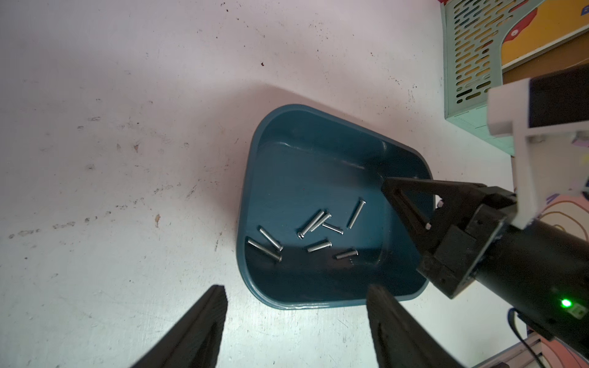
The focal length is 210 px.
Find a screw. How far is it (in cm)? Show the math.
Pixel: (316, 219)
Endpoints: (298, 237), (324, 211)
Apparent span = √((324 − 298)² + (237 − 211)²) = 37 px
Physical span ≈ 4.5 cm
Distance from the camera = focal length × physical span ÷ apparent span = 210 × 4.5 ÷ 37 = 25.5 cm
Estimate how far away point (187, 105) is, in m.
0.205
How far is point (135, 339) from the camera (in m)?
0.170
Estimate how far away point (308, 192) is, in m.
0.255
